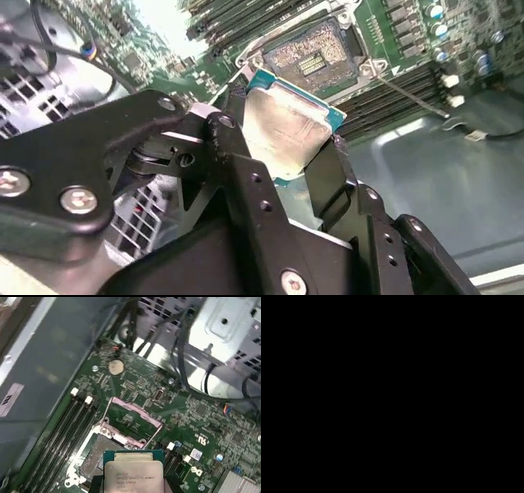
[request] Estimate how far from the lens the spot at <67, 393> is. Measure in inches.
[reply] 10.8 inches.
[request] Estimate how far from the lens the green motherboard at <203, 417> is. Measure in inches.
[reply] 10.9 inches.
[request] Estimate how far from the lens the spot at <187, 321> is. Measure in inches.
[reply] 8.6 inches.
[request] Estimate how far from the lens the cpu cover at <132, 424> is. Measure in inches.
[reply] 10.8 inches.
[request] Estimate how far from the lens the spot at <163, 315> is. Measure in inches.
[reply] 11.3 inches.
